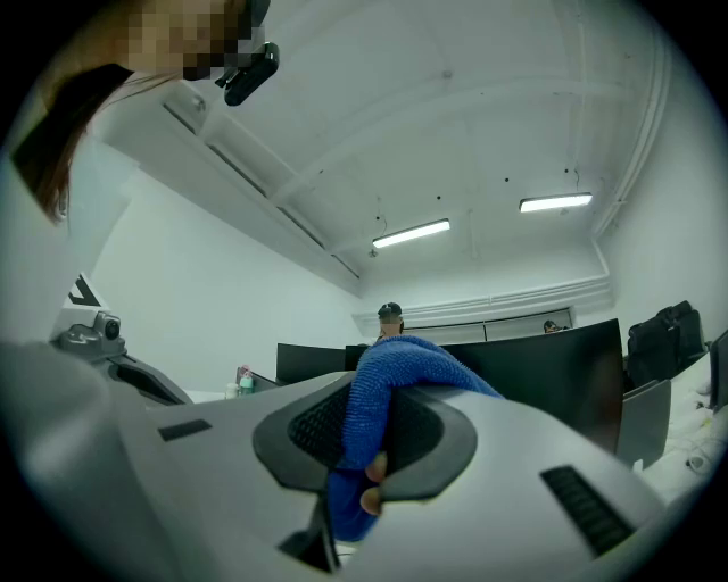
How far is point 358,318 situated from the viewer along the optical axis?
3762 mm

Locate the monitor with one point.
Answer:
(557, 365)

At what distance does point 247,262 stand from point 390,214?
230.2cm

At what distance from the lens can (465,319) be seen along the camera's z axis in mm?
3013

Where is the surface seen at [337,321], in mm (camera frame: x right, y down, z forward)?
(-608, 598, 3201)

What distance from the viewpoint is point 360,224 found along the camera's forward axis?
303.7 cm

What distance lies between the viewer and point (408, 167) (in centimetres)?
200.6

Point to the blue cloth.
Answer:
[387, 399]

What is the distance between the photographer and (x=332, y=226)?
317.7 centimetres

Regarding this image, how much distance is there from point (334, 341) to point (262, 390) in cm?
229.4

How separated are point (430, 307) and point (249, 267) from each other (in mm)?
2901

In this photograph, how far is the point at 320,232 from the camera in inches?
130.82

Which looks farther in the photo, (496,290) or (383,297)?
(383,297)

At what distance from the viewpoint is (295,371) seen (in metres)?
0.921

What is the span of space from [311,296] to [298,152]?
2.165m

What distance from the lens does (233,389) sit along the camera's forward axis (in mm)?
750

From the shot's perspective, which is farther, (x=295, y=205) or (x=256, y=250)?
(x=295, y=205)

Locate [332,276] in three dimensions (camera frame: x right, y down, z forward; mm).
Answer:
(-776, -273, 3591)

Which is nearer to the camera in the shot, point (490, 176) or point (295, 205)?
point (490, 176)
